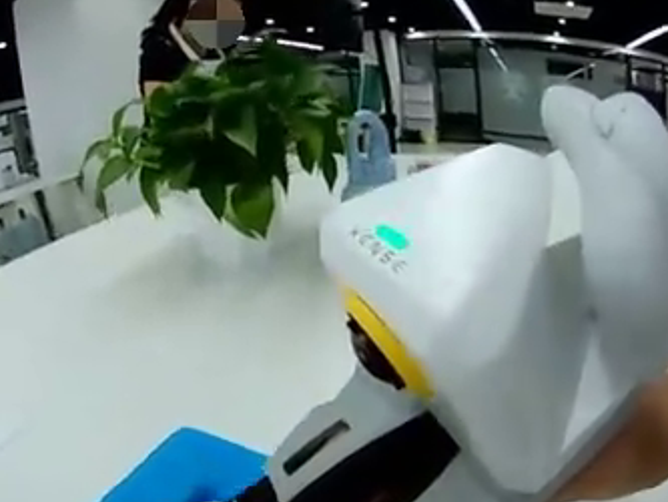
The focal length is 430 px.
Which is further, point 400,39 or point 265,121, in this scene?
point 400,39

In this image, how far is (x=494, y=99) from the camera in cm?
521.6

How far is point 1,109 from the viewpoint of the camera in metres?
3.344

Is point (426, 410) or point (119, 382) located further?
point (119, 382)

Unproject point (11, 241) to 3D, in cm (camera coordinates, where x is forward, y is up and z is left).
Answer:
(260.4, 13.5, 248.9)

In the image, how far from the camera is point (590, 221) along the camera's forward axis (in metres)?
0.065

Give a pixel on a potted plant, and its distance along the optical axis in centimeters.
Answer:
[225,139], 50.8 centimeters

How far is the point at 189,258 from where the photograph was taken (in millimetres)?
664

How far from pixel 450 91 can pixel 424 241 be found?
5884 mm

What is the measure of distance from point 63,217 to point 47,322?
292.7 centimetres

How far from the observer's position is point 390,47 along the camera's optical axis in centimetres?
525.1

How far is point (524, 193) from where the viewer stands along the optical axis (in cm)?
7.3

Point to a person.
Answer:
(195, 33)

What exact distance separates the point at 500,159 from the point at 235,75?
1.758 ft

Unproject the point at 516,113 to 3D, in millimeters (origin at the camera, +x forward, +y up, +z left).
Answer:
(5176, 1863, -2547)

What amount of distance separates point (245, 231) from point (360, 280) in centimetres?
49.5

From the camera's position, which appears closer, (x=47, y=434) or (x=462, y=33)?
(x=47, y=434)

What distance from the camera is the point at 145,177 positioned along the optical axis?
1.787ft

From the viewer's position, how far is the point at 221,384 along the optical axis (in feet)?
1.176
